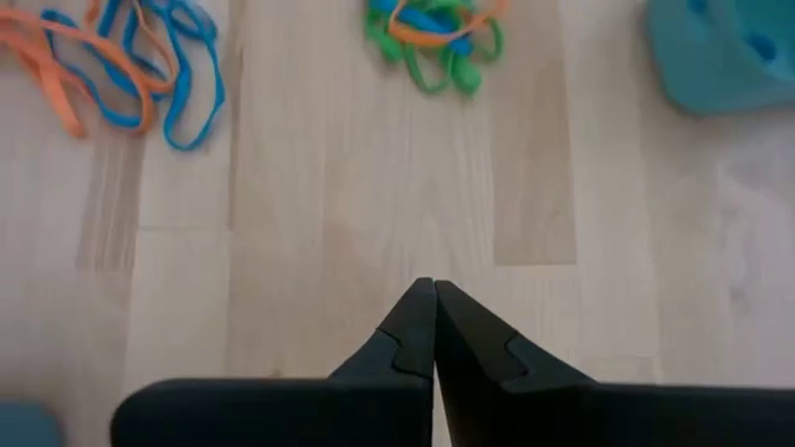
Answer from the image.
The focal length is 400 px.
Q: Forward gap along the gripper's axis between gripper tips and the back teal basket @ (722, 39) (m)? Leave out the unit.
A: 0.118
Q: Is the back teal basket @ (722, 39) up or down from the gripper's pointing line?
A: up
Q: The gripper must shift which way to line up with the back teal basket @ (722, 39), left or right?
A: right
